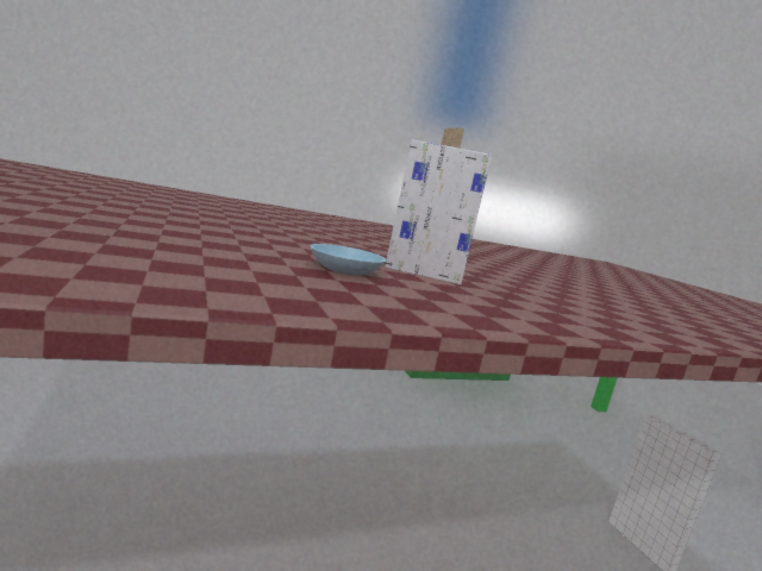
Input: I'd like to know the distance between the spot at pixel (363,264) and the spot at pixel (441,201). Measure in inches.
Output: 5.7
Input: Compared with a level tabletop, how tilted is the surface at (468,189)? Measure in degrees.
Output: 90
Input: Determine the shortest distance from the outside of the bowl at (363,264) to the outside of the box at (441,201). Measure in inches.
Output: 1.7
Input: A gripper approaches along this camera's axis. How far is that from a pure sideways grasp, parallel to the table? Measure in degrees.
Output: 12
